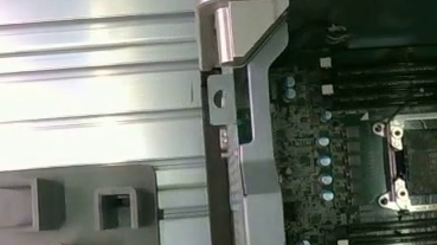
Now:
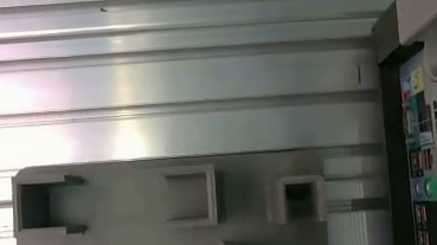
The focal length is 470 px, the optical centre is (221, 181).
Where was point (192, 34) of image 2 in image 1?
[40, 58]
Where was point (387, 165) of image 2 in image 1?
[207, 176]
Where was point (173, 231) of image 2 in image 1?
[18, 236]
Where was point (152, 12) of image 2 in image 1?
[4, 38]
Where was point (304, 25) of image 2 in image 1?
[142, 49]
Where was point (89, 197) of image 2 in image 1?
out of view
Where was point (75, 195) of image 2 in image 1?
out of view
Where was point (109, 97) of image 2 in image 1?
out of view
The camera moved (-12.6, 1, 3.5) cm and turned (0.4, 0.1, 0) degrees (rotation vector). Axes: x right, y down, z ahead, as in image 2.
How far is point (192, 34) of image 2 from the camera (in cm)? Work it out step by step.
Match in image 1: (40, 58)
Lens distortion: small
With the camera's turn undone = (40, 58) rotated by (-0.4, -0.1, 0) degrees = (39, 61)
Disparity in x = 39 - 192 = -153 px
Pixels from centre = 39 - 221 = -182 px
Depth = (focal length × move right - pixels from centre × move ahead) / disparity = (470 × (-12.6) - (-182) × 3.5) / (-153) = (-5922 - (-637)) / (-153) = -5285 / (-153) = 34.5 cm
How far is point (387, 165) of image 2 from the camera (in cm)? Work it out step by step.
Match in image 1: (207, 176)
Lens distortion: small
With the camera's turn undone = (207, 176) rotated by (-0.4, -0.1, 0) degrees = (206, 179)
Disparity in x = 206 - 387 = -181 px
Pixels from centre = 206 - 221 = -15 px
Depth = (focal length × move right - pixels from centre × move ahead) / disparity = (470 × (-12.6) - (-15) × 3.5) / (-181) = (-5922 - (-52.5)) / (-181) = -5869.5 / (-181) = 32.4 cm
